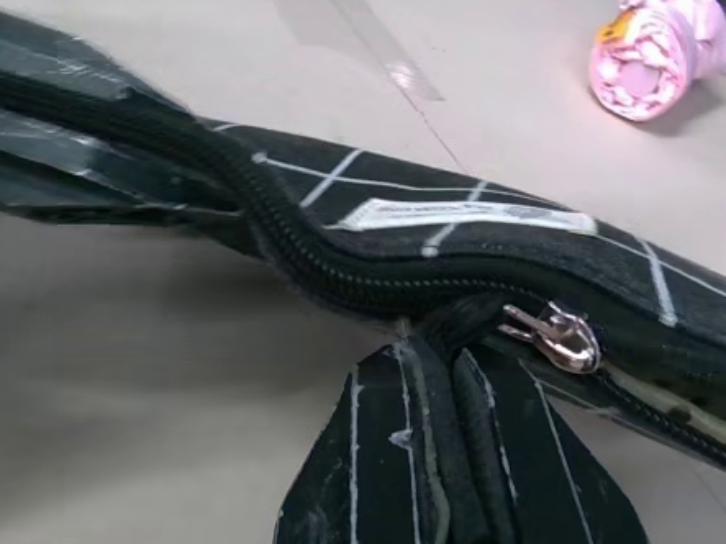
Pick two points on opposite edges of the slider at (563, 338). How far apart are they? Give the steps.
Physical span ≈ 1.6 cm
Edge pixels: (503, 308), (601, 357)
Apparent span = sqrt((601 - 503)^2 + (357 - 308)^2) = 110 px
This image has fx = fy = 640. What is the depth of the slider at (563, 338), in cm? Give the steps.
Distance from the camera = focal length * physical span / apparent span = 640 * 1.6 / 110 = 9.3 cm
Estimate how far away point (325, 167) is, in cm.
11.8
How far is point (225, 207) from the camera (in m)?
0.107
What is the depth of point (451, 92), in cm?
31.6
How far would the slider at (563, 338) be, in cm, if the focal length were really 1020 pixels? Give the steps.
Distance from the camera = focal length * physical span / apparent span = 1020 * 1.6 / 110 = 14.8 cm
